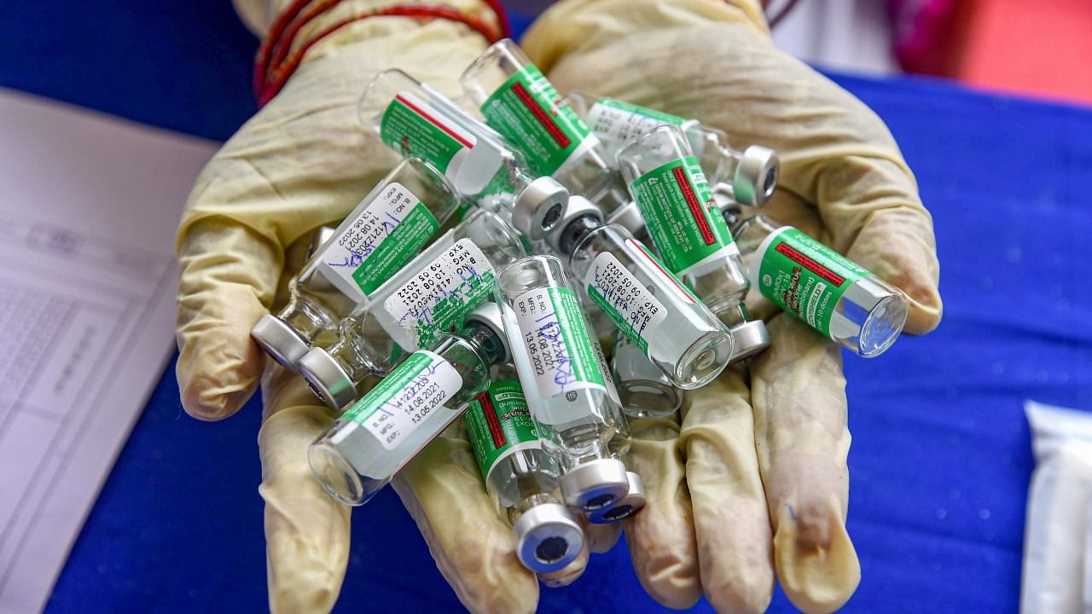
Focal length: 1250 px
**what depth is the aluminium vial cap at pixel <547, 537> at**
23.2 cm

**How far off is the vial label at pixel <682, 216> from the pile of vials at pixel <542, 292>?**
3.5 cm

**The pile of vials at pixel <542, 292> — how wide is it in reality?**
12.6 cm

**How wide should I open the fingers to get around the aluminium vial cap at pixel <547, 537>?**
1.3 cm

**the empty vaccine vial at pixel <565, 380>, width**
1.6 cm

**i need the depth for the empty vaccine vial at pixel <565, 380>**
23.5 cm

